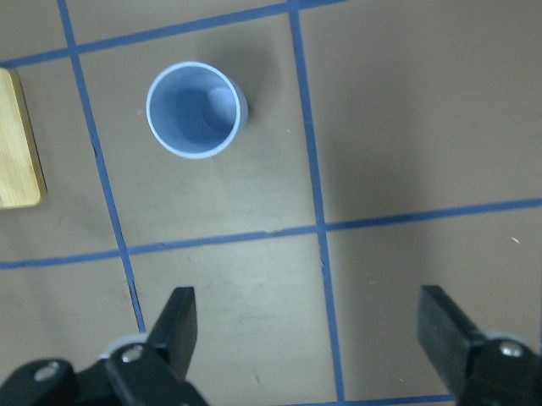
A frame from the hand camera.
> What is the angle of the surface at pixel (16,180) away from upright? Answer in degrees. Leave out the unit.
89
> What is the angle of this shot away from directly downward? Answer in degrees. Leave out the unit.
15
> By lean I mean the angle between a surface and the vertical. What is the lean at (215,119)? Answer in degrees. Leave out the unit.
87
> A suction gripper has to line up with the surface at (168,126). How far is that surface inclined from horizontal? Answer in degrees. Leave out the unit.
86
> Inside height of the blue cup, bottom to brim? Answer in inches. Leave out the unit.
4.1
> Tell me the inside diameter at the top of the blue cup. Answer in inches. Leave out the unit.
2.9
